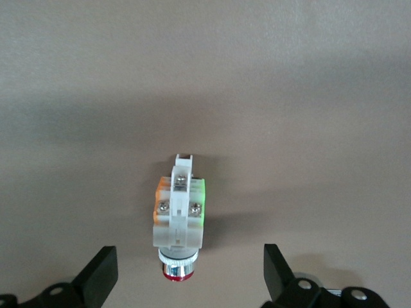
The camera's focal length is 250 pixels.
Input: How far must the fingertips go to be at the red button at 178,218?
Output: 3.3 centimeters
